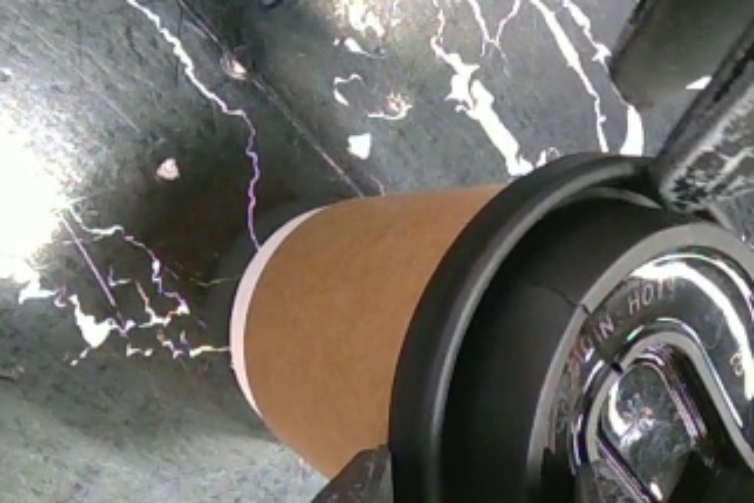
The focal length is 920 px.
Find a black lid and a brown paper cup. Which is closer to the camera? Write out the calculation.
Black lid: pixel (558, 375), depth ≈ 13.5 cm
Brown paper cup: pixel (361, 312), depth ≈ 16.0 cm
Depths: 13.5 < 16.0
Closer to the camera: black lid
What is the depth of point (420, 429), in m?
0.136
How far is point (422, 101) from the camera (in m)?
0.234
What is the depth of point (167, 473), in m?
0.207
